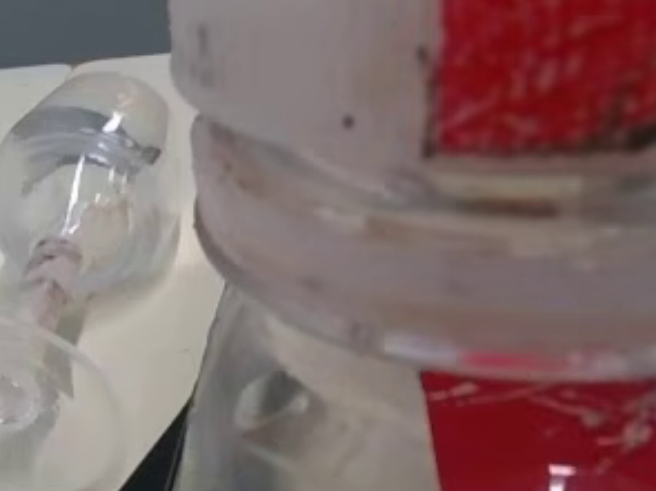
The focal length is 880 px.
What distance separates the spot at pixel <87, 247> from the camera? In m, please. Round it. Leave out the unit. 0.34
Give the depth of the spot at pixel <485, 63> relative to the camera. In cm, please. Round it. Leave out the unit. 9
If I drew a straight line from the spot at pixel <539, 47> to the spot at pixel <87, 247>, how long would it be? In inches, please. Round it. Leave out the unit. 11
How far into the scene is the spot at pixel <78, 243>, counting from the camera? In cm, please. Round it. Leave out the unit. 34
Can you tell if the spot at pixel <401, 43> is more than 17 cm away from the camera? no
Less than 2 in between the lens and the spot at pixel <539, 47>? no
